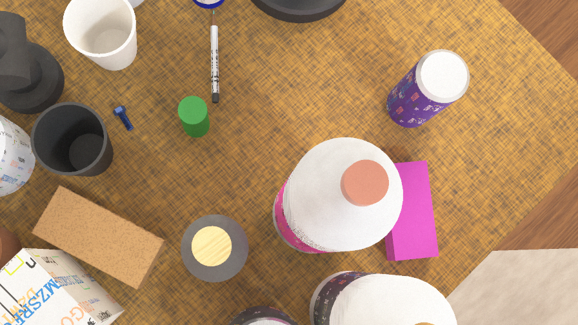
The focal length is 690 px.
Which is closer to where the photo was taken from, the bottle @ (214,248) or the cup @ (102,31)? bottle
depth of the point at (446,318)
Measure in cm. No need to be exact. 49
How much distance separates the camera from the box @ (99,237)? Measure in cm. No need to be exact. 69
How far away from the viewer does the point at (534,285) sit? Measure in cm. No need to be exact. 119
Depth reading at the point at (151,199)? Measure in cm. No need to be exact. 74
